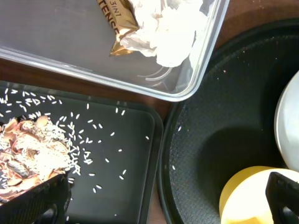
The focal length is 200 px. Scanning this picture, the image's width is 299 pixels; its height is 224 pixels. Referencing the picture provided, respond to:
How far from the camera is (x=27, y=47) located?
0.837 ft

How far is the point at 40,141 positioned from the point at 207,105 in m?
0.209

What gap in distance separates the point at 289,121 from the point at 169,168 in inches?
6.52

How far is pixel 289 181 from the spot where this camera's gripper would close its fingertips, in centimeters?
5.2

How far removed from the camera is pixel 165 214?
0.832 feet

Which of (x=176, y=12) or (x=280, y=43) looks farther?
(x=280, y=43)

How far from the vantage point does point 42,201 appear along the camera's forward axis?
80mm

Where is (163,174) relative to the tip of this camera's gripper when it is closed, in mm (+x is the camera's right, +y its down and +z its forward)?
(9, 44, 160)

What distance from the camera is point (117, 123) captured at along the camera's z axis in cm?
25.7

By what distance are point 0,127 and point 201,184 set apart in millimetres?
258

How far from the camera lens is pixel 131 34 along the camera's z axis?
8.26 inches

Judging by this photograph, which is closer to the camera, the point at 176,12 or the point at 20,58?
the point at 176,12

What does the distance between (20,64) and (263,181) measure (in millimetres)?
325

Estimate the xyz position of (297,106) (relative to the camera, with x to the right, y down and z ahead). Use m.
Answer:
(0.190, -0.008, 0.241)

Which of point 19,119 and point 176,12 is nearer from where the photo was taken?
point 176,12

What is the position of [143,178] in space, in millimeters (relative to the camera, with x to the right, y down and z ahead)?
(-8, 85, 259)

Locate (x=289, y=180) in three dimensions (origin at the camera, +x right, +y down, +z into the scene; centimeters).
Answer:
(5.7, 2.8, 7.6)

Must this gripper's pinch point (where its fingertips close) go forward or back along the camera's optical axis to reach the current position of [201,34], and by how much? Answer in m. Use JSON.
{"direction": "forward", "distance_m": 0.077}

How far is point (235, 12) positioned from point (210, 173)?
0.209 m

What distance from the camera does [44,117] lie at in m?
0.259

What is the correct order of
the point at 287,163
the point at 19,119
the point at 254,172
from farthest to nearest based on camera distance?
the point at 19,119, the point at 287,163, the point at 254,172

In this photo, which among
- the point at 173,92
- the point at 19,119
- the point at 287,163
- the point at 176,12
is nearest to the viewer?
the point at 173,92

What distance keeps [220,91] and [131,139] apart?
0.128 metres

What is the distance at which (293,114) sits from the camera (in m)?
0.242

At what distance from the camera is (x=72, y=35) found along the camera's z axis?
0.251 metres

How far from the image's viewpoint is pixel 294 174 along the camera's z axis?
0.202m

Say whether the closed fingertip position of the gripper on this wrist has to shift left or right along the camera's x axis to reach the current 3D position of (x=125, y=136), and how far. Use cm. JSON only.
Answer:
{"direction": "left", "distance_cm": 3.8}
